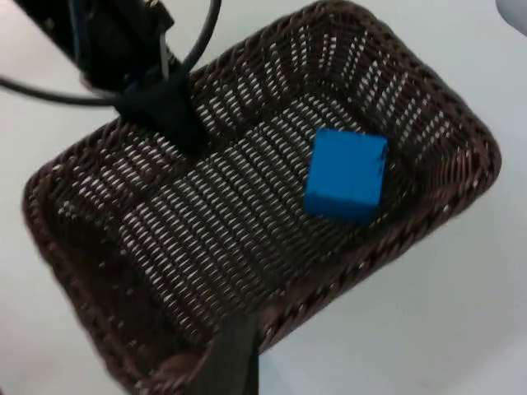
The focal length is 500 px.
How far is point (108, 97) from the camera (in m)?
0.331
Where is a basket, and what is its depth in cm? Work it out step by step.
Pixel: (461, 123)
Edge pixels: (73, 306), (442, 80)
Size in pixels = √((442 - 73)² + (306 - 80)²) = 433 px
Real size ≈ 30.6 cm
Distance from the camera = focal length · real size / size in pixels = 500 · 30.6 / 433 = 35.3 cm
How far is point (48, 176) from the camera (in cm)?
39.8
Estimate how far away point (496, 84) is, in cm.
56.1
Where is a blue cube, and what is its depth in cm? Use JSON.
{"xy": [346, 174], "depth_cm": 36.0}
